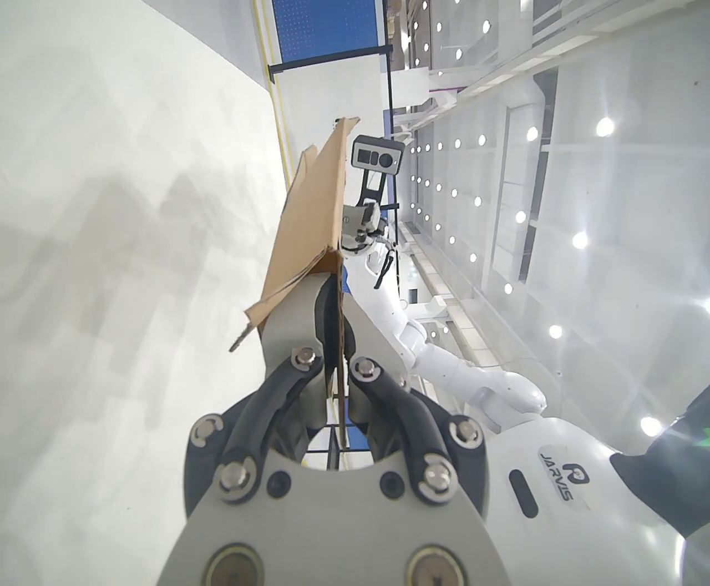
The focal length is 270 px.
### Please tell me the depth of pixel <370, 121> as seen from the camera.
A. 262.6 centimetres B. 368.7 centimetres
A.

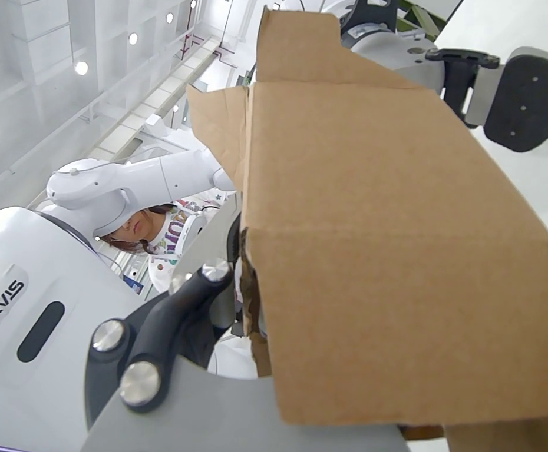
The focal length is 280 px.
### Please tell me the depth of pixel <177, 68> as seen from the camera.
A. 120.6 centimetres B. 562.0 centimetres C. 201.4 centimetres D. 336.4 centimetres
B.

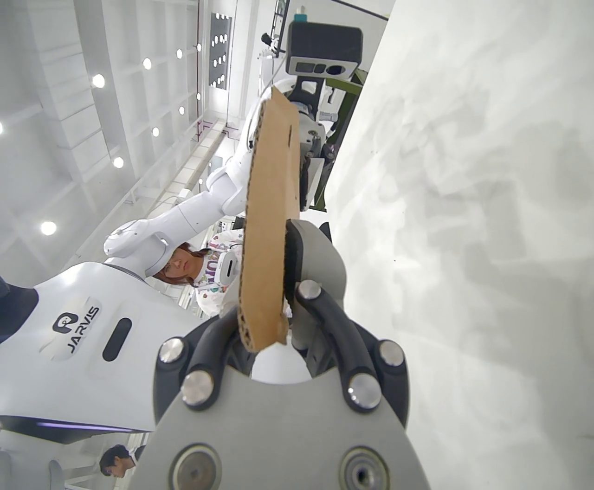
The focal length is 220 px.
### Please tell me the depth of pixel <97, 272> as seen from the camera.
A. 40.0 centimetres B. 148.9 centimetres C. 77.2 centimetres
A.

